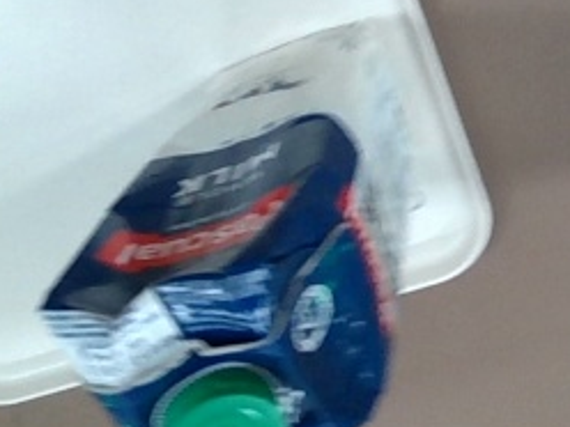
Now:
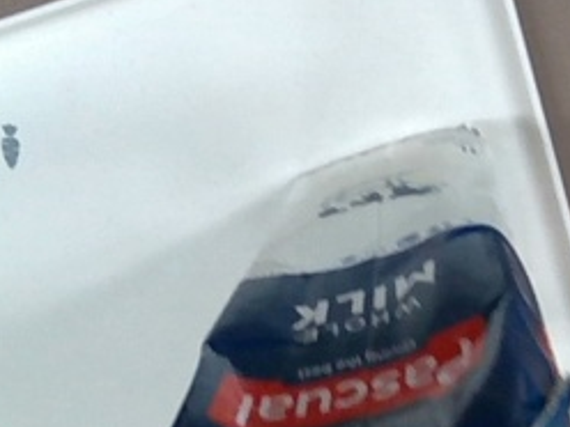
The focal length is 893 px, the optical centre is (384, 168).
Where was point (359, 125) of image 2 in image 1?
[268, 26]
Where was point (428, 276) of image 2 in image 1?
[273, 154]
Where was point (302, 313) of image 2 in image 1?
[183, 185]
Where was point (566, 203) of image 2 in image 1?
[448, 85]
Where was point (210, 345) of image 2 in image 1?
[114, 209]
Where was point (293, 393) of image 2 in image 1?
[164, 241]
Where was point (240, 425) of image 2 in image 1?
[118, 263]
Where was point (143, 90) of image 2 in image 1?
[88, 4]
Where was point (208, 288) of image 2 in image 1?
hidden
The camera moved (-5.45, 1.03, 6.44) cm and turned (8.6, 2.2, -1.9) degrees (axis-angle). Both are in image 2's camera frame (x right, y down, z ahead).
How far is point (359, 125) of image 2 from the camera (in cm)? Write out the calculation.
Match in image 1: (268, 26)
Lens distortion: small
Corrected for the turn = (268, 26) rotated by (-8.6, -2.2, 1.9) degrees = (237, 157)
Parallax in x = 237 - 359 = -122 px
Pixels from centre = 237 - 384 = -147 px
Depth = (focal length * move right - pixels from centre * move ahead) / parallax = (893 * (-5.45) - (-147) * 6.44) / (-122) = (-4866.85 - (-946.68)) / (-122) = -3920.17 / (-122) = 32.1 cm
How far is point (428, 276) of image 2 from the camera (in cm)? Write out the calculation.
Match in image 1: (273, 154)
Lens distortion: small
Corrected for the turn = (273, 154) rotated by (-8.6, -2.2, 1.9) degrees = (235, 285)
Parallax in x = 235 - 428 = -193 px
Pixels from centre = 235 - 384 = -149 px
Depth = (focal length * move right - pixels from centre * move ahead) / parallax = (893 * (-5.45) - (-149) * 6.44) / (-193) = (-4866.85 - (-959.56)) / (-193) = -3907.29 / (-193) = 20.2 cm
